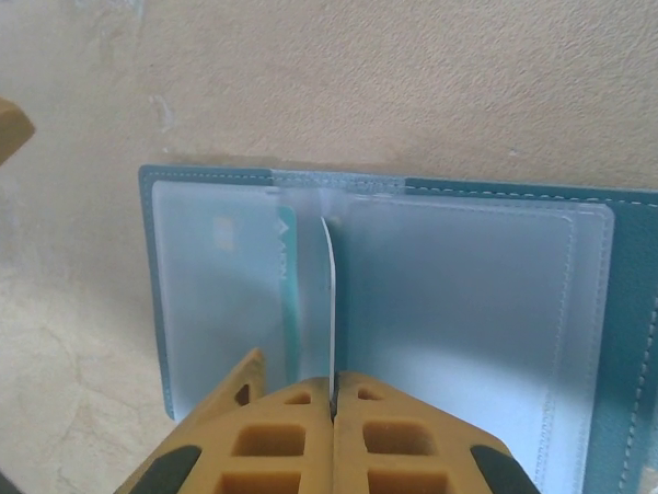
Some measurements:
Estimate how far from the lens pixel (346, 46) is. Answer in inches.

4.5 in.

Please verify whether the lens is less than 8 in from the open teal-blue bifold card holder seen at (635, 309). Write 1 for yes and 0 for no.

1

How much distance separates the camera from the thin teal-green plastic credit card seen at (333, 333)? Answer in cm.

12.4 cm.

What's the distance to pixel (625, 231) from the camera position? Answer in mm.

Roughly 86 mm.

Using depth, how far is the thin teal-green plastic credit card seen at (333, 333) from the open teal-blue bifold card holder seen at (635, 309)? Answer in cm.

About 7.3 cm.

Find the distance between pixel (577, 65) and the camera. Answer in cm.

Roughly 8.9 cm.

